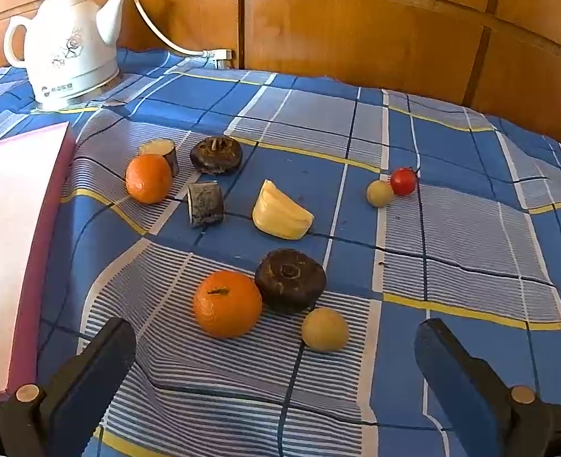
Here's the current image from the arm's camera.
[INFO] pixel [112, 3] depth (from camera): 373mm
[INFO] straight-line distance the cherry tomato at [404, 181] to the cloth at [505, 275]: 128mm
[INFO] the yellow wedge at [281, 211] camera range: 252mm
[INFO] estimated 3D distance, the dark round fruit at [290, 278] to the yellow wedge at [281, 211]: 60mm
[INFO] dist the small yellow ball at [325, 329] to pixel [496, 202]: 257mm
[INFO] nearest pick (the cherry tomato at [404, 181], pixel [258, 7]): the cherry tomato at [404, 181]
